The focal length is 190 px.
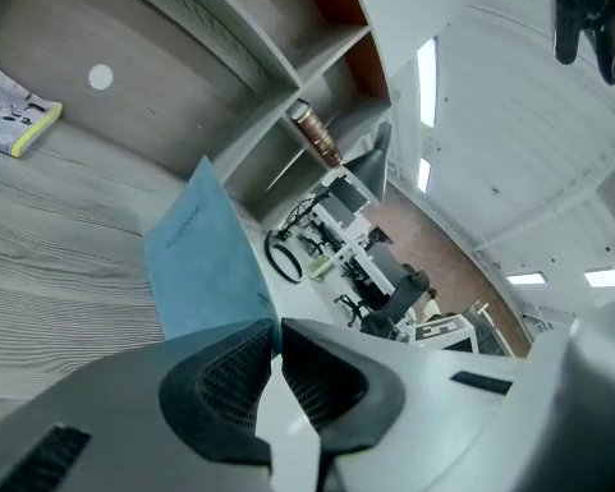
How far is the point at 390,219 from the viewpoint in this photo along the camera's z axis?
14.803 ft

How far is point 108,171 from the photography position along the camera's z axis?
0.685 ft

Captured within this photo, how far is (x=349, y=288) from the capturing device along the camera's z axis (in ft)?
11.816

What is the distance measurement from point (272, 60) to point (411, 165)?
461.5 cm

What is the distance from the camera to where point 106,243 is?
0.525ft

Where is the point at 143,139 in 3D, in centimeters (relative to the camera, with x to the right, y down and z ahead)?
(-35.9, -23.0, 29.3)

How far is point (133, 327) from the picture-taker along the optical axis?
14.2 centimetres

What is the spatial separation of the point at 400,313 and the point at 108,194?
7.280 ft

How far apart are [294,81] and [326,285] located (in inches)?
111.72

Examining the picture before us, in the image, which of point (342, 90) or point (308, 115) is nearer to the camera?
point (308, 115)

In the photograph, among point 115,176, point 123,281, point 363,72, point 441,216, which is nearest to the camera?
point 123,281

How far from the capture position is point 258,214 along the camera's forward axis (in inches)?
25.03

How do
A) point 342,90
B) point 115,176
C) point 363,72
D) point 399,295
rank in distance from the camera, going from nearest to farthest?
point 115,176, point 363,72, point 342,90, point 399,295

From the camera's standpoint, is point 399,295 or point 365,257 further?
point 365,257

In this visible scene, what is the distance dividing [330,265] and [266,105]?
8.097ft

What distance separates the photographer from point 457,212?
388.0cm

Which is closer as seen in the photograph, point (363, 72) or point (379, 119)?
point (363, 72)

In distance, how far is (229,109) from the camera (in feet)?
1.180

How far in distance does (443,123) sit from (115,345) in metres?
3.534

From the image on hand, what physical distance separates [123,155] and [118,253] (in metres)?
0.264

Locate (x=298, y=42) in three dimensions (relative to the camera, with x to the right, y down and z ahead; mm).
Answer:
(-1, -474, 310)

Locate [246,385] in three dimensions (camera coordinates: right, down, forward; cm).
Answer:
(-2.8, 7.1, 8.4)

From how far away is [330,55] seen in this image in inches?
10.95
